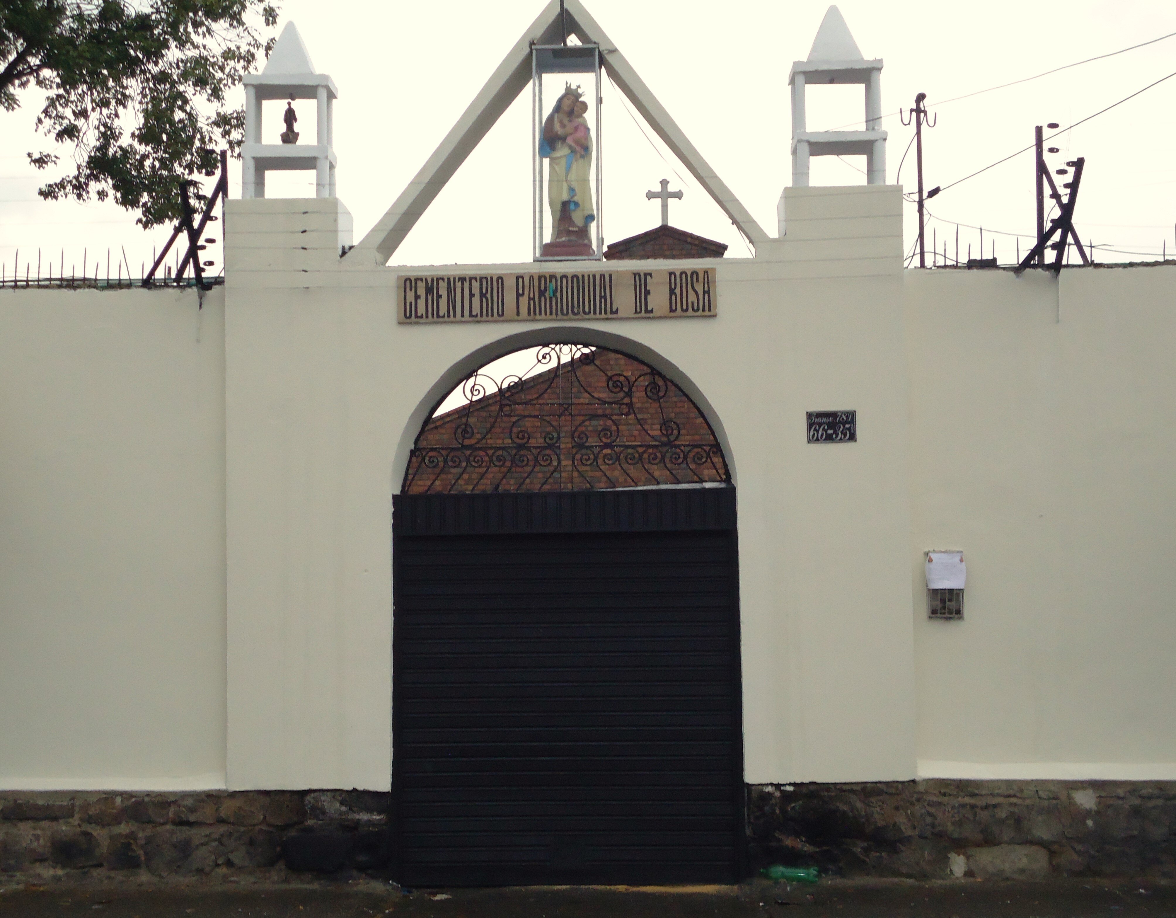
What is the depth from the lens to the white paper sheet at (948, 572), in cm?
702.7
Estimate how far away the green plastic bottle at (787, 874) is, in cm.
682.4
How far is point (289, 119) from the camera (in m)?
7.559
